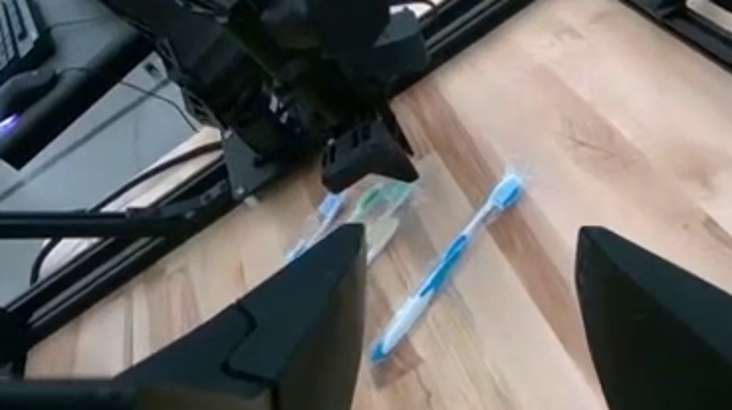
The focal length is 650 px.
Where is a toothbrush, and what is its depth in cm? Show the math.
Pixel: (504, 195)
Opposite edges: (372, 362), (519, 177)
Size in pixels = √((519 - 372)² + (362 - 177)²) = 236 px
Real size ≈ 18.3 cm
Distance = focal length × real size / size in pixels = 650 × 18.3 / 236 = 50.4 cm
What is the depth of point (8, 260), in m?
2.57
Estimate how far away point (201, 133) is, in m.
0.81
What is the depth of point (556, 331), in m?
0.43
